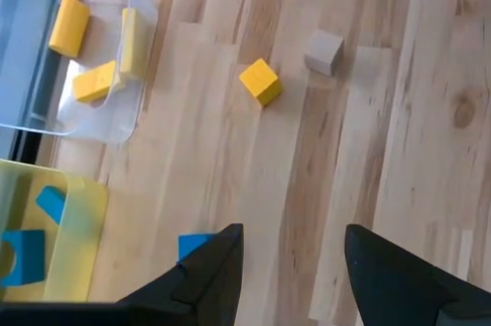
(1) The blue block at pixel (24, 240) vs the yellow cube at pixel (260, 79), closer to tool tip?
Solution: The closer one is the yellow cube.
(2) How far is the yellow bin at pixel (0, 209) beyond where the jaws currently end, along the gripper axis?
Solution: About 240 mm along the axis.
(3) Lateral offset, tool tip to the yellow bin?
Solution: That's 320 mm to the left.
